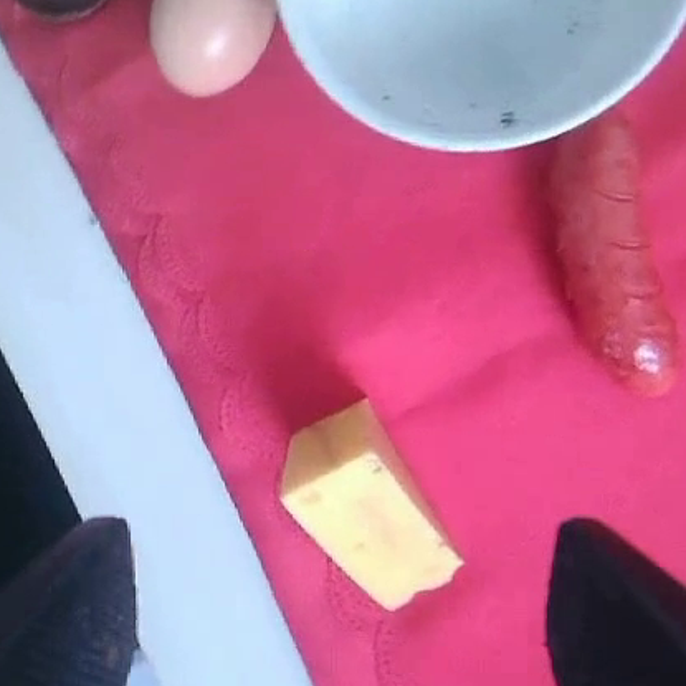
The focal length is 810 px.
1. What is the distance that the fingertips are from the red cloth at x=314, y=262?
~19.5cm
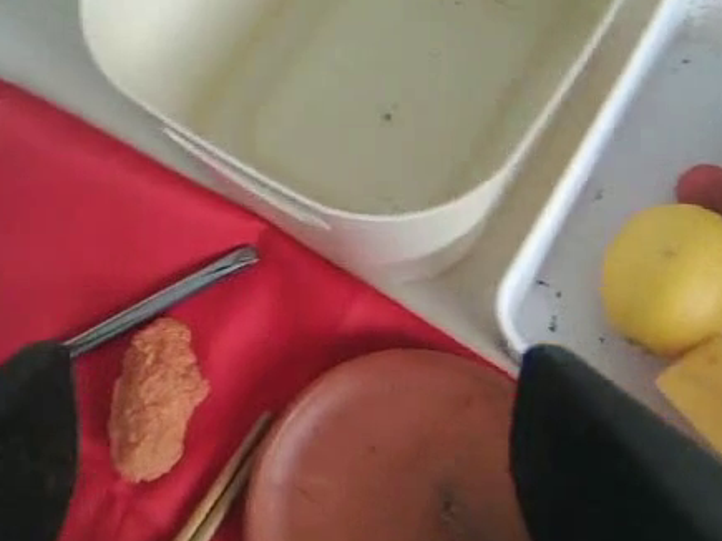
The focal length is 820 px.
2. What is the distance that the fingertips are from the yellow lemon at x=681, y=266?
~25.1cm
